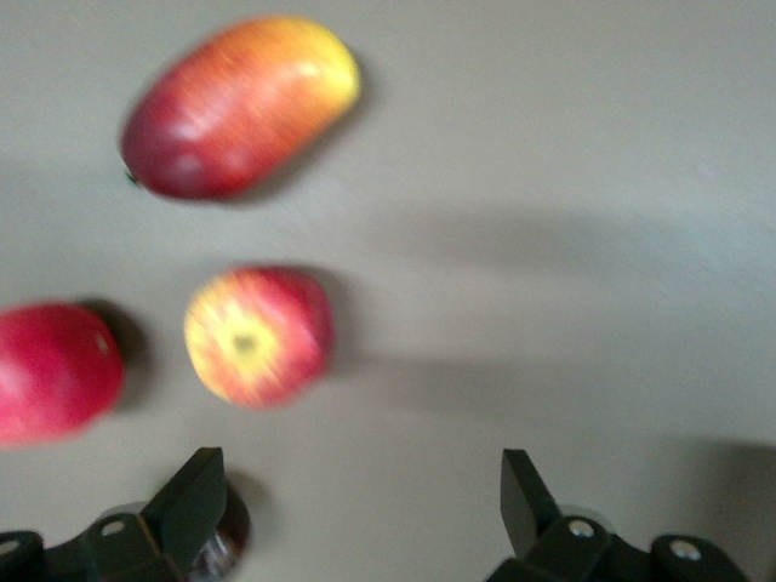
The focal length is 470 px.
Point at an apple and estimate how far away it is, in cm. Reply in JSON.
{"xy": [257, 327], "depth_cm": 21.5}
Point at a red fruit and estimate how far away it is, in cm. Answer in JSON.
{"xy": [240, 103], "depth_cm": 20.6}
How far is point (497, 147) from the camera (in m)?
0.26
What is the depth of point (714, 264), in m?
0.26
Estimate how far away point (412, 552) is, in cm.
29.7
